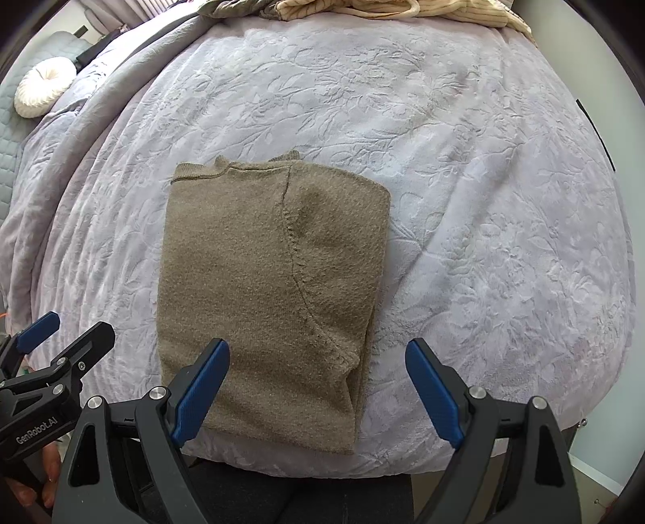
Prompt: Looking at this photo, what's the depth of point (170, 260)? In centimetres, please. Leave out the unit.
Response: 21.2

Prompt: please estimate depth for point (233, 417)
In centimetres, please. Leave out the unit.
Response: 18.2

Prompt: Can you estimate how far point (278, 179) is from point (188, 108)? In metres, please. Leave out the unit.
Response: 0.230

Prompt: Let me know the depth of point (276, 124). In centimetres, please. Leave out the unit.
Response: 25.2

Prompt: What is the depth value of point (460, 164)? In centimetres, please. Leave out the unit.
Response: 23.0

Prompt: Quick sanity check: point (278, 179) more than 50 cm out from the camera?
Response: Nope

